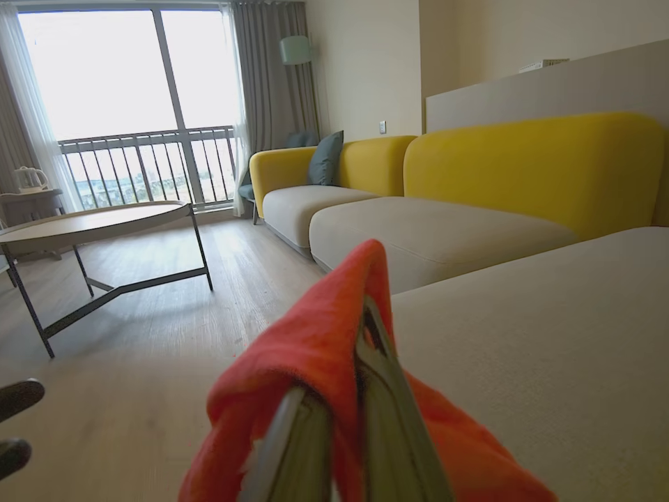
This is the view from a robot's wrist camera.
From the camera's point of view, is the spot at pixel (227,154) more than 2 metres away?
Yes
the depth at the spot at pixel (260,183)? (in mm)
Around 2924 millimetres
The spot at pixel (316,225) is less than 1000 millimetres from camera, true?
No
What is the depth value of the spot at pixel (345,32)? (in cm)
Around 285.8 centimetres
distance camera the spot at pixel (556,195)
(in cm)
Around 107.0 centimetres
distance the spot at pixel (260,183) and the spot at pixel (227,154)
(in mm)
Around 1065 millimetres
